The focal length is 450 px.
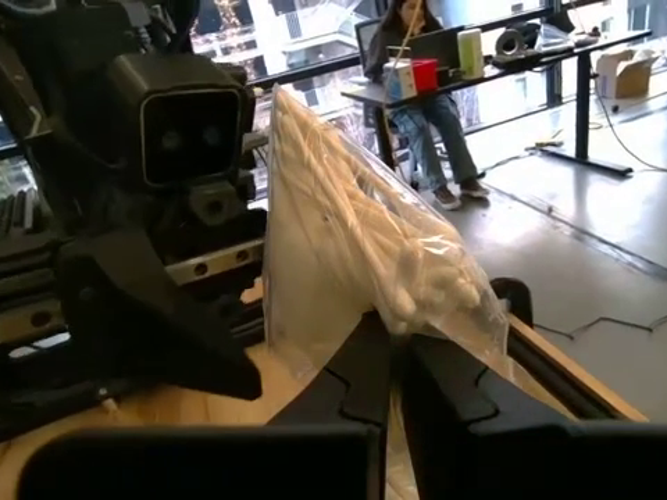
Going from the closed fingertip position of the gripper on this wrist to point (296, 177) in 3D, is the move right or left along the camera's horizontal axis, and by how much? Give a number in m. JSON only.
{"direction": "left", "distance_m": 0.025}

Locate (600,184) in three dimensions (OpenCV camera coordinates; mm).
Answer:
(1601, -395, 2604)

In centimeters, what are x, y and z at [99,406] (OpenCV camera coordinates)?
(-27.2, 18.2, 53.2)

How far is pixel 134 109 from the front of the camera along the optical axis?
0.594ft

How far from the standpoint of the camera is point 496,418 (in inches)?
2.27

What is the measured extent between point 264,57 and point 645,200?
2.645 meters

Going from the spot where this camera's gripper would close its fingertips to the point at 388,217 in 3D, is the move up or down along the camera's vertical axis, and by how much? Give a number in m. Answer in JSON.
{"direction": "up", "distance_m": 0.026}

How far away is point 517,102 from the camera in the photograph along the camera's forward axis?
3930mm

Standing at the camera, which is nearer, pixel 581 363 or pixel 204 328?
pixel 204 328

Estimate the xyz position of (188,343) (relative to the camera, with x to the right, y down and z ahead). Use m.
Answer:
(-0.047, 0.030, 0.147)

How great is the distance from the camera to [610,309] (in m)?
1.681

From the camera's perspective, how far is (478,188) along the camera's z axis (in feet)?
9.215

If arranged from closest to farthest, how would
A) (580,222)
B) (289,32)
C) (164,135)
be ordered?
(164,135) → (580,222) → (289,32)

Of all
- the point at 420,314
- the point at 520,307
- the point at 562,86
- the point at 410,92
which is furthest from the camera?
the point at 562,86

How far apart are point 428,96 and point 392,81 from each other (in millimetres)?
185

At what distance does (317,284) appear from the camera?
0.382ft

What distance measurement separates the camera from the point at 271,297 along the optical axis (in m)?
0.135

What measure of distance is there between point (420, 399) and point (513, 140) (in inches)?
150.07

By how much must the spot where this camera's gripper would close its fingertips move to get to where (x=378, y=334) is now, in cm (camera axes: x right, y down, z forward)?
(-0.6, -0.2, -1.9)

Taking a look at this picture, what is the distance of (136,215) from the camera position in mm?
199

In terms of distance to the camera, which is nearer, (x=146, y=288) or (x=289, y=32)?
(x=146, y=288)

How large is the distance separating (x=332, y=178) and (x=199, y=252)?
11.4cm

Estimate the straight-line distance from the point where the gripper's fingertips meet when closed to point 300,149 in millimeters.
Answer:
51

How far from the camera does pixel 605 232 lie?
214.7cm

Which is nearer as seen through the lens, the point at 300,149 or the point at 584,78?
the point at 300,149

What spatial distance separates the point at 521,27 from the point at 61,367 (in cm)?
298.3

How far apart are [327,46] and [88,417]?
3.308m
